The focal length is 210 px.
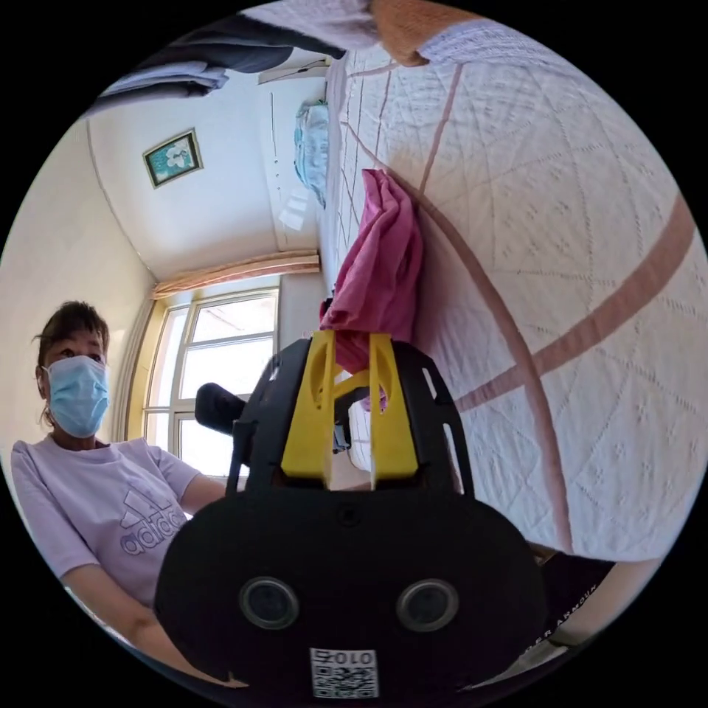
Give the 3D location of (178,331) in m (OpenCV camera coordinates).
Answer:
(-2.311, -0.399, 2.086)

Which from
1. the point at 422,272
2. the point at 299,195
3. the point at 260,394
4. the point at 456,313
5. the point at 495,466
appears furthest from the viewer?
the point at 299,195

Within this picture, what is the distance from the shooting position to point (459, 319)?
5.68 inches

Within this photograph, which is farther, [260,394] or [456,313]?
[456,313]

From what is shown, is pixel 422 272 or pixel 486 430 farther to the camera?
pixel 422 272

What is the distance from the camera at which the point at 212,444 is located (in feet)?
5.233

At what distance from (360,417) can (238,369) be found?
1703mm

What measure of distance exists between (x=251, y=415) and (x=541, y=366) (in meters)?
0.137

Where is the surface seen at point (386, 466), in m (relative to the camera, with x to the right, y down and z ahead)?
(0.010, 0.034, 0.061)

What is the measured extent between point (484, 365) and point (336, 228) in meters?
0.904

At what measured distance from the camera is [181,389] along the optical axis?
1.763 metres

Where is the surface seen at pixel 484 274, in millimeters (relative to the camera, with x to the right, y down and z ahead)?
(82, -56, 110)

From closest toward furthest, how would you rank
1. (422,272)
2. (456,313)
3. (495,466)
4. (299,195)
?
(495,466) < (456,313) < (422,272) < (299,195)

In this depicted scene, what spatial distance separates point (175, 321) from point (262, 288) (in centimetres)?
138.0

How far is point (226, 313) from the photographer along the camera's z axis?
220.2 cm

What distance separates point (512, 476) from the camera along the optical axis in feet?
0.322

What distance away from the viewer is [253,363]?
1.907 m

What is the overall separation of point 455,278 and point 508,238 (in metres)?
0.057

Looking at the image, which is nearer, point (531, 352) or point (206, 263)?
point (531, 352)

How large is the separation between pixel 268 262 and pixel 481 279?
2.401 meters

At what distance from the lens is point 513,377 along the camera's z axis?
0.326ft

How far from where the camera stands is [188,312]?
2.166 meters

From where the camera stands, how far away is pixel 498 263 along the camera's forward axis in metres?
0.096
